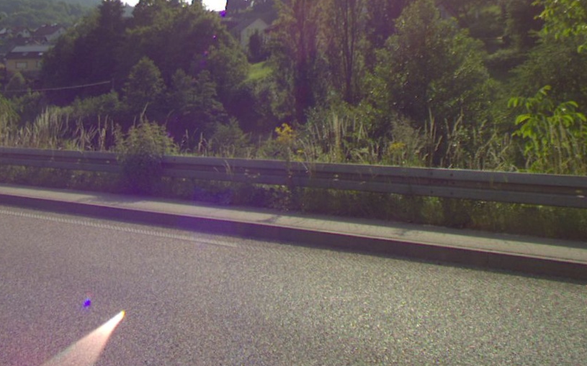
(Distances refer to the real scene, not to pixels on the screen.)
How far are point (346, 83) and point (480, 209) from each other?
223 feet

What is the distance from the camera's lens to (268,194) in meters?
9.28

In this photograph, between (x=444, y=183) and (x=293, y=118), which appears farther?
(x=293, y=118)

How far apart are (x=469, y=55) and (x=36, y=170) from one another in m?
19.6

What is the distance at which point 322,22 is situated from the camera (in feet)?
242

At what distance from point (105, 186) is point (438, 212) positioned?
16.8ft

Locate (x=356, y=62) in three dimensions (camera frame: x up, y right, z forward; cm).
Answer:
(1230, 649, 7637)

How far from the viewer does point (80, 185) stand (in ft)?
36.2

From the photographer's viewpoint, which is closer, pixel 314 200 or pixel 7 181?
pixel 314 200

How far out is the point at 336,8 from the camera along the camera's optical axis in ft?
244

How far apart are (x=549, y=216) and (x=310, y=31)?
241ft

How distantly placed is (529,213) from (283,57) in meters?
73.2

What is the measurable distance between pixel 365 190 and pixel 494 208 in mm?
1397

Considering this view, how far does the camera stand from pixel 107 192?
1074 cm

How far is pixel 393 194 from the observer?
8.68 meters

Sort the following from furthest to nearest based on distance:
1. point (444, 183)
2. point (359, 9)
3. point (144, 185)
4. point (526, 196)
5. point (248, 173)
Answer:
1. point (359, 9)
2. point (144, 185)
3. point (248, 173)
4. point (444, 183)
5. point (526, 196)

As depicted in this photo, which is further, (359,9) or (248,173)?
(359,9)

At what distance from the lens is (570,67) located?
5824cm

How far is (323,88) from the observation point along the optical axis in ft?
246

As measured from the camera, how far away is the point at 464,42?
27.9m

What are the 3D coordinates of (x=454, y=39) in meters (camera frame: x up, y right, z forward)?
(5.29, 5.96, 27.90)

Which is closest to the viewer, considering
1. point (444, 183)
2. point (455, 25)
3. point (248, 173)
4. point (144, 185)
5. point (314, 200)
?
point (444, 183)

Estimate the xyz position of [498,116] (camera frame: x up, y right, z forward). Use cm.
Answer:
(255, 761, 2868)
